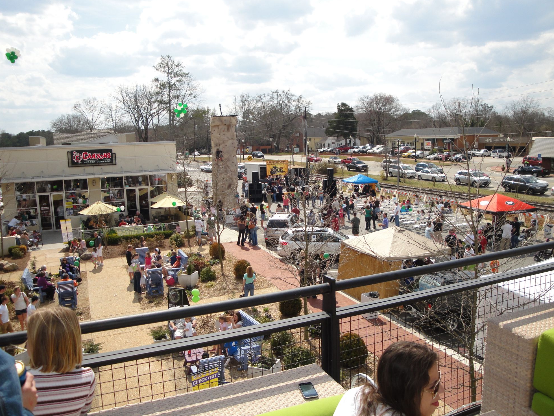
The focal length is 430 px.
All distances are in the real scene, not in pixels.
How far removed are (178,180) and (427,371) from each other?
117ft

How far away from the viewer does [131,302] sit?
14.6 metres

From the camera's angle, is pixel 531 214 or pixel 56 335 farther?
pixel 531 214

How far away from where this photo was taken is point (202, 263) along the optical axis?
17.8 metres

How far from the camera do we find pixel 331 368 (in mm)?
2776

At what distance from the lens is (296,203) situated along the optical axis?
19.7 meters

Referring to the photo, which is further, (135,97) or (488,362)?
(135,97)

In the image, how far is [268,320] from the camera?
40.5 feet

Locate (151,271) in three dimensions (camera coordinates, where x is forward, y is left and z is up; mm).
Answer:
(15451, 4487, -2257)

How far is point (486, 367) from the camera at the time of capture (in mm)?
2777

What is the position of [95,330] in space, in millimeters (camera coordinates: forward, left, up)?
(2308, 968, -654)

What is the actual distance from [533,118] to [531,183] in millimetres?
47300

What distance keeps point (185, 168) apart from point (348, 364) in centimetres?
2315

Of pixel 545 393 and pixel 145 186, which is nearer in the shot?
pixel 545 393

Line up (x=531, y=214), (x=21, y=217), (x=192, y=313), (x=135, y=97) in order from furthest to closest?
(x=135, y=97) → (x=21, y=217) → (x=531, y=214) → (x=192, y=313)

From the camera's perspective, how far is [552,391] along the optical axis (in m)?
2.39

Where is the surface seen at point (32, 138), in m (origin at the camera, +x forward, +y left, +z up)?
(32.05, 18.14, 5.12)

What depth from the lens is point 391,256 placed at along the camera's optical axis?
42.5 feet

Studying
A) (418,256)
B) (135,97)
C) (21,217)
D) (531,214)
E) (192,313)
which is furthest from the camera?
(135,97)

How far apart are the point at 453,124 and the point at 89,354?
33.0 ft

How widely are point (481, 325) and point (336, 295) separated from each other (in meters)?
7.57

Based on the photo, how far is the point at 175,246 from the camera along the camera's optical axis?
2186 cm

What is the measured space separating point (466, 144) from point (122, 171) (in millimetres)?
25153
